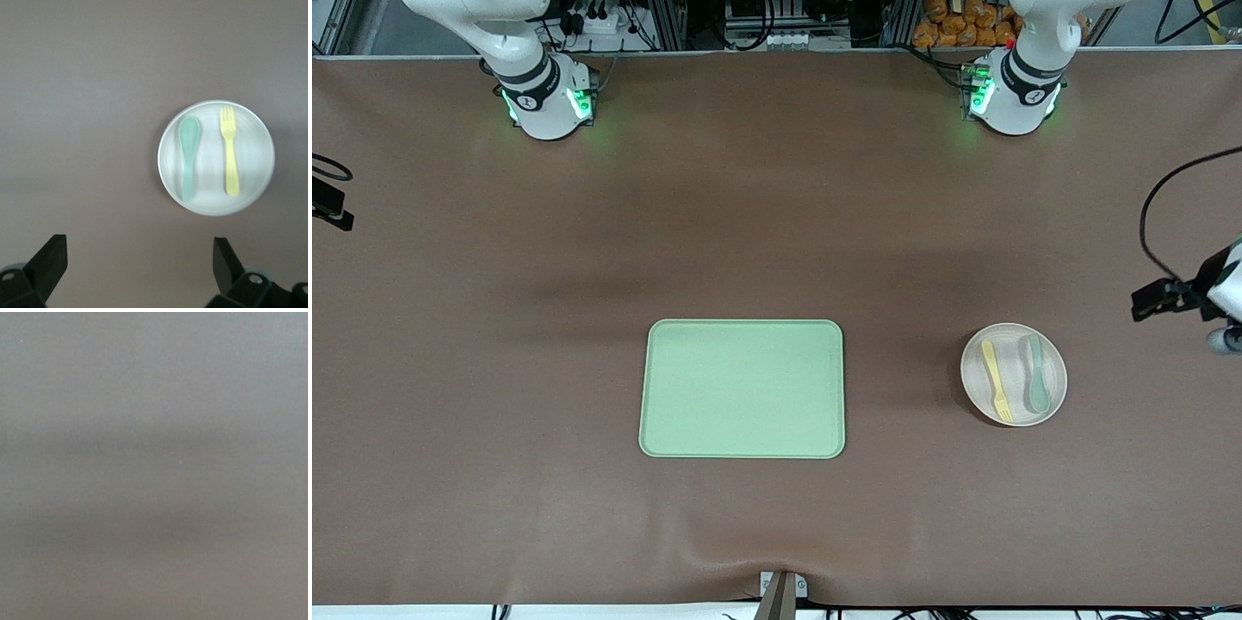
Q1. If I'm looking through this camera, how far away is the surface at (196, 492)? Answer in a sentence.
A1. It's roughly 0.61 m from the lens.

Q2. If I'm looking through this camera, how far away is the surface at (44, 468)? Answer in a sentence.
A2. It's roughly 0.64 m from the lens.

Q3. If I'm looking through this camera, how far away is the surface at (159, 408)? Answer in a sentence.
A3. It's roughly 0.60 m from the lens.

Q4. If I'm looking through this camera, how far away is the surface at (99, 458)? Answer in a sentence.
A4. It's roughly 0.63 m from the lens.

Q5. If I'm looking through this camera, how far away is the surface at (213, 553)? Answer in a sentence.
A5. It's roughly 0.62 m from the lens.

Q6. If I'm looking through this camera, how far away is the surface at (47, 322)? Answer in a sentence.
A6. It's roughly 0.61 m from the lens.

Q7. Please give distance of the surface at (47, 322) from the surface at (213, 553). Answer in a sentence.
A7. My estimate is 0.31 m.

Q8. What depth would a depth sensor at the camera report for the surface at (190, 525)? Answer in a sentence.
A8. Its depth is about 0.62 m.

